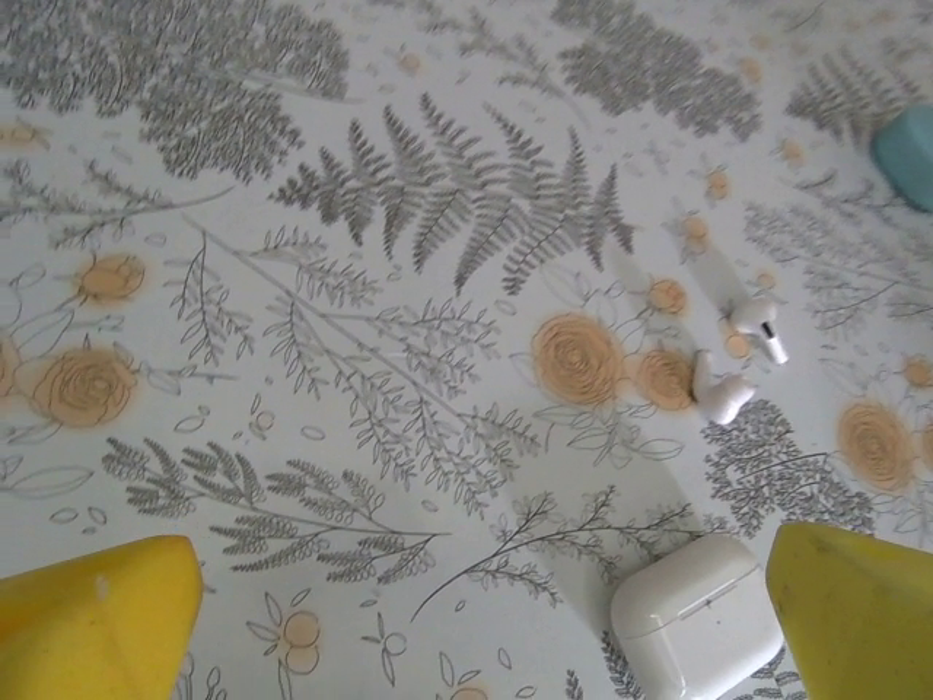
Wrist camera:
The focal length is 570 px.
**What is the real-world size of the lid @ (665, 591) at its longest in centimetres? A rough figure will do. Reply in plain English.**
Around 5 cm, longest side.

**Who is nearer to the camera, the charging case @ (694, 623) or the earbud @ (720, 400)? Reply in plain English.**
The nearer one is the charging case.

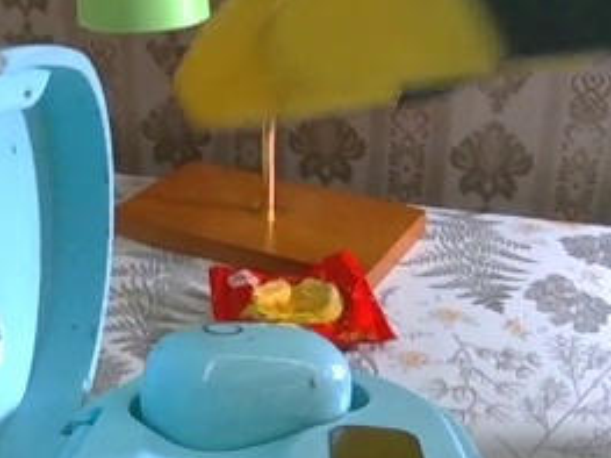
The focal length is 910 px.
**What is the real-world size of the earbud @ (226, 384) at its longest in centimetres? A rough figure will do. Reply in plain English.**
Around 2 cm, longest side.

